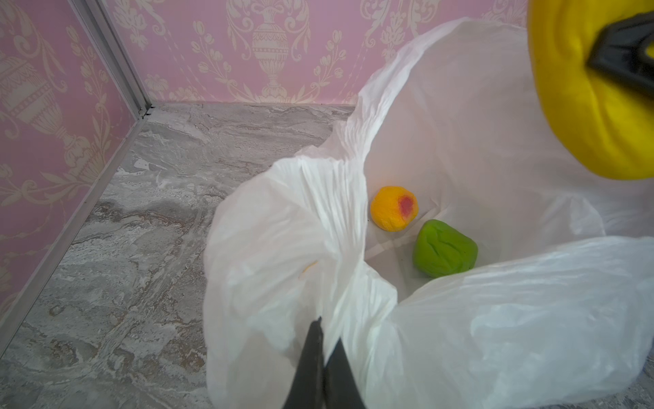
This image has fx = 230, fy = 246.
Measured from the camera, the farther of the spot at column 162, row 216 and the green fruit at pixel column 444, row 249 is the spot at column 162, row 216.
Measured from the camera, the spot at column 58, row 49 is 0.38 m away.
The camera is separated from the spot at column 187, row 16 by 0.47 m.
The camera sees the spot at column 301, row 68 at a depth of 0.56 m.
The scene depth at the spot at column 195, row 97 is 0.58 m.
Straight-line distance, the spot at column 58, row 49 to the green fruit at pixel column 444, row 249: 0.67 m.
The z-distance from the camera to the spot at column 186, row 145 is 0.46 m.
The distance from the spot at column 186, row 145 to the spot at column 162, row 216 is 0.17 m.
